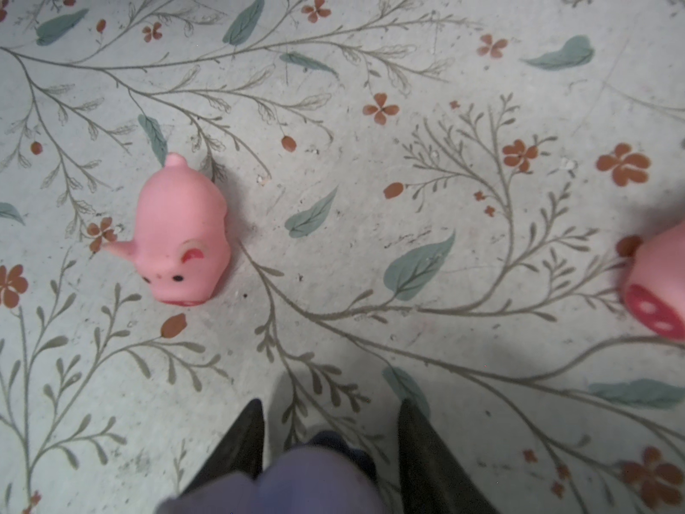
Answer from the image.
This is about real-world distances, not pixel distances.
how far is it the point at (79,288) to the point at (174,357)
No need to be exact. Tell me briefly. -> It's about 5 centimeters.
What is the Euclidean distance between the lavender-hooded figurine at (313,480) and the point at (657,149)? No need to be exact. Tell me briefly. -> Approximately 16 centimeters.
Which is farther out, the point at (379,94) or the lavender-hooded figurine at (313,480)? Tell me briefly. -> I think the point at (379,94).
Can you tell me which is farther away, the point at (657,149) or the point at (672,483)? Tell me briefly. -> The point at (657,149) lies farther out.
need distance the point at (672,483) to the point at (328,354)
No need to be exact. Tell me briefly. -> I'd say 11 centimeters.
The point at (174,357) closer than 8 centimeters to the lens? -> No
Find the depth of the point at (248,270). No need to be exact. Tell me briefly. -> 11 centimeters.
